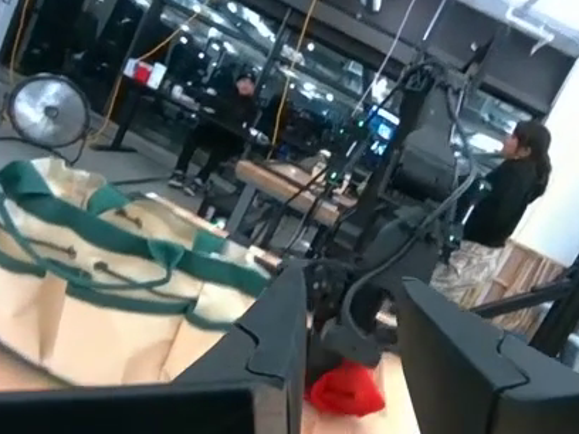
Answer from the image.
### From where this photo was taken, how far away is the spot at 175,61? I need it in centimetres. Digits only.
465.0

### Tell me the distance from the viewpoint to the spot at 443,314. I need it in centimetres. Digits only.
8.2

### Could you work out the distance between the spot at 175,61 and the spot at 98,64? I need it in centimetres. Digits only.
79.4

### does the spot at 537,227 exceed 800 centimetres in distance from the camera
No

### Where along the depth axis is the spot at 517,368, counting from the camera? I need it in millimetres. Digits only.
63

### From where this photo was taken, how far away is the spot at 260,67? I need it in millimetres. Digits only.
4602

